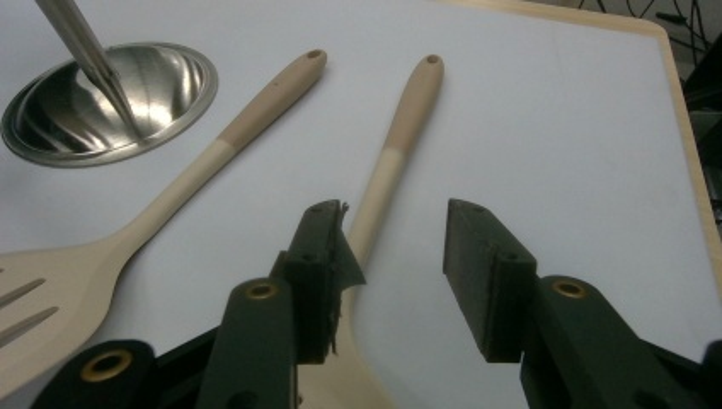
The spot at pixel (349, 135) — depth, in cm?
24.9 centimeters

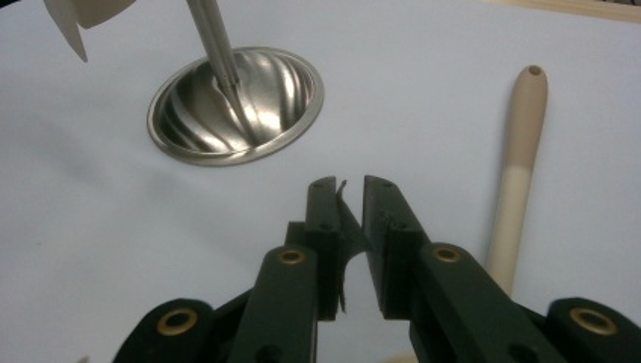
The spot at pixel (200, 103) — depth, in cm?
26.9 centimeters

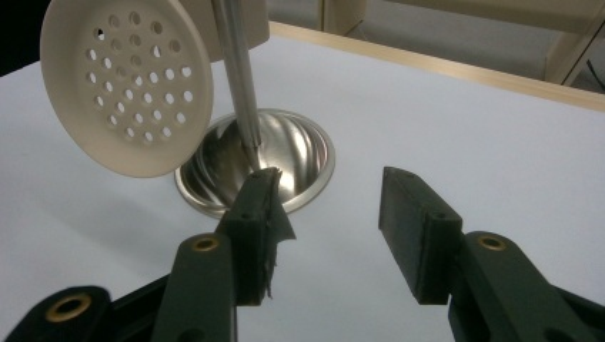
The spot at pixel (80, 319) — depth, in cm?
5.3 centimeters

